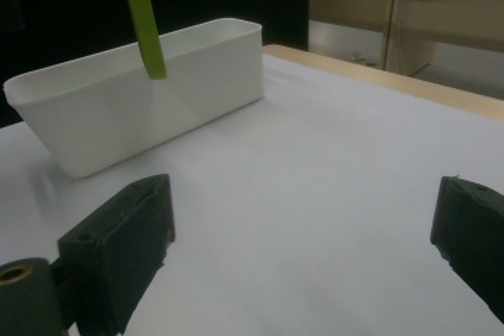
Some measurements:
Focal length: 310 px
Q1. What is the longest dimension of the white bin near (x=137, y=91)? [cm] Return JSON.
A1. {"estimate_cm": 26}

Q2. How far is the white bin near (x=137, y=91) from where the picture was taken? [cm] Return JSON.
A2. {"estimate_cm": 31}

